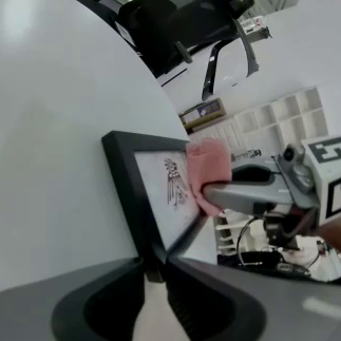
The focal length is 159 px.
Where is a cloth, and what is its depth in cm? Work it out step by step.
Pixel: (207, 171)
Edges: (187, 179), (231, 176)
Apparent span = √((231 - 187)² + (179 - 176)²) = 44 px
Real span ≈ 5.3 cm
Distance = focal length × real span / apparent span = 159 × 5.3 / 44 = 19.2 cm
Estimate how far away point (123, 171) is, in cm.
11.2
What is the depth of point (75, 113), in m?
0.10
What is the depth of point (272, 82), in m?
1.57
